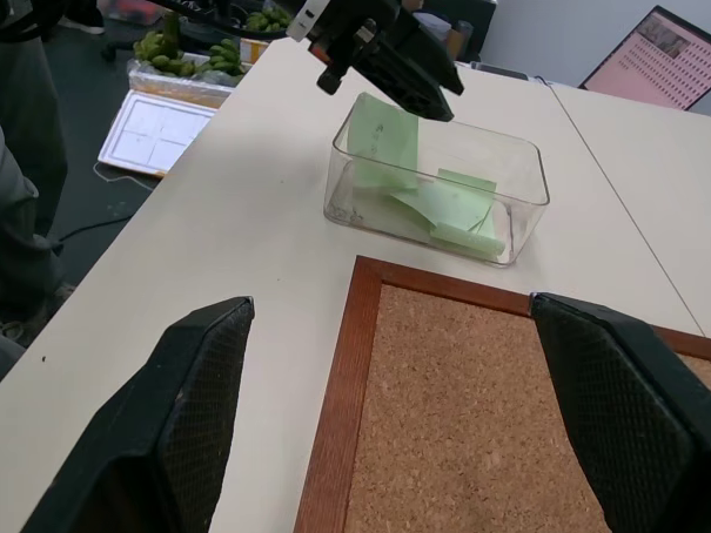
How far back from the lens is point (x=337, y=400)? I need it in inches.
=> About 8.2 in.
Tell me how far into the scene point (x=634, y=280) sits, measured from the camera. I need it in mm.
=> About 332 mm.
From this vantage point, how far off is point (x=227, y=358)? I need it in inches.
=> About 3.2 in.
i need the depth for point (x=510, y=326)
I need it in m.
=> About 0.264 m.
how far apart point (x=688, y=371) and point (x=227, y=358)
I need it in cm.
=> About 7.2 cm.
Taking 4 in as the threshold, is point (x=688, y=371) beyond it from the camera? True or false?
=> False.
